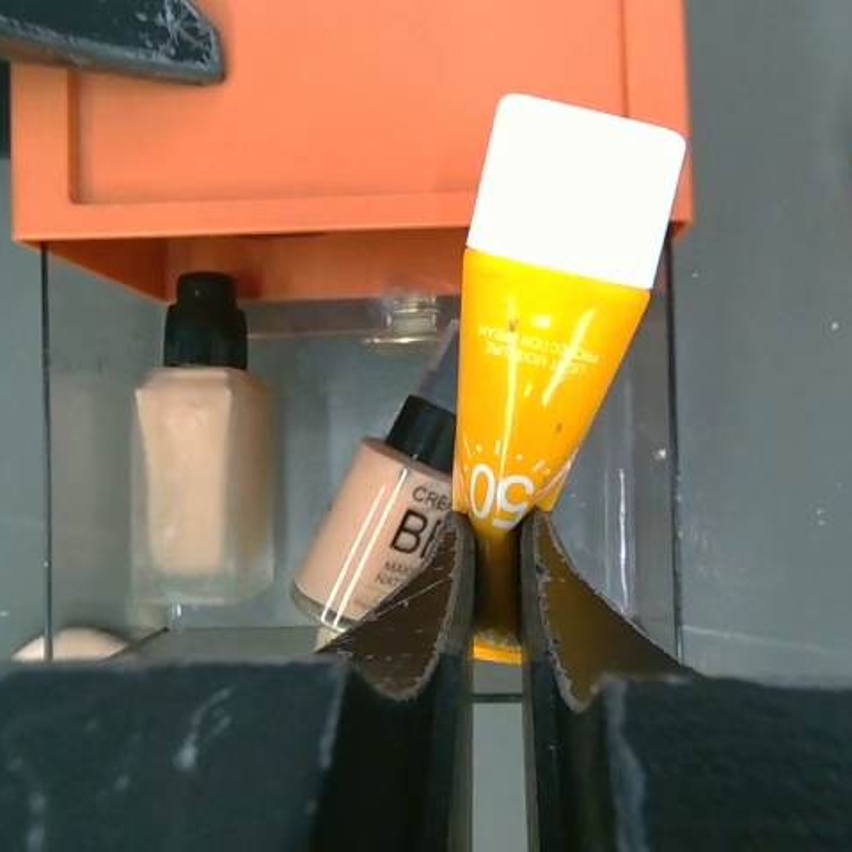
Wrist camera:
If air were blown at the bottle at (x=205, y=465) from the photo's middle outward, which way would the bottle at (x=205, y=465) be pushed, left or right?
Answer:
Left.
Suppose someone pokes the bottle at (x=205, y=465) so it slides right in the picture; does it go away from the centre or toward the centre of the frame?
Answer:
Toward the centre.
